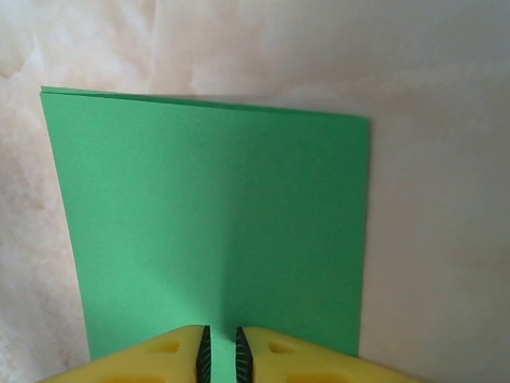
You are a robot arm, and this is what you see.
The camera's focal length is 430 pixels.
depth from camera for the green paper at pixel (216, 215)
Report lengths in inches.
3.4 in.
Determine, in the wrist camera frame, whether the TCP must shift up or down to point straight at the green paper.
Up.
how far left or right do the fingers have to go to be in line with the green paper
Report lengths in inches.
0.1 in to the left.
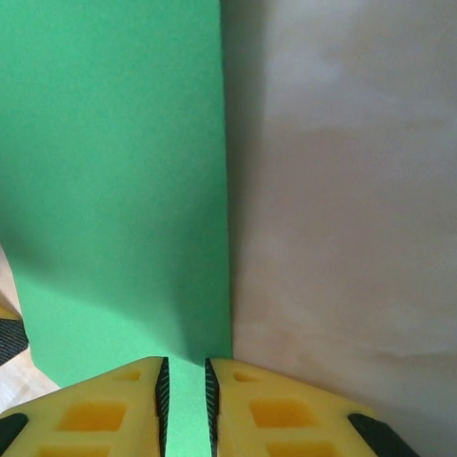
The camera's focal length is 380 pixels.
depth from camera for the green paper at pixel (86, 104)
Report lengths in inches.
3.2 in.
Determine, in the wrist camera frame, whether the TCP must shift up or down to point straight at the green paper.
Up.
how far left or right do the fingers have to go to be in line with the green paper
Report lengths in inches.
0.9 in to the left.
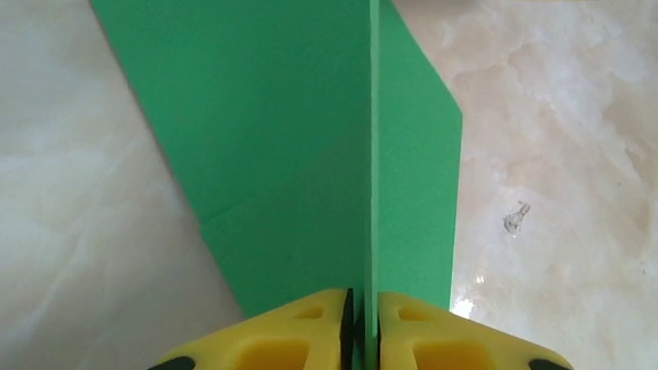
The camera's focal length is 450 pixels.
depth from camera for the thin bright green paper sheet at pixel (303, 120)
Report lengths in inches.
5.3 in.
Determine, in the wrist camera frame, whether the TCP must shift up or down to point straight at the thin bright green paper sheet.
Up.
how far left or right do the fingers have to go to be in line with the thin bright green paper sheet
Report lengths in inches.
0.7 in to the left.
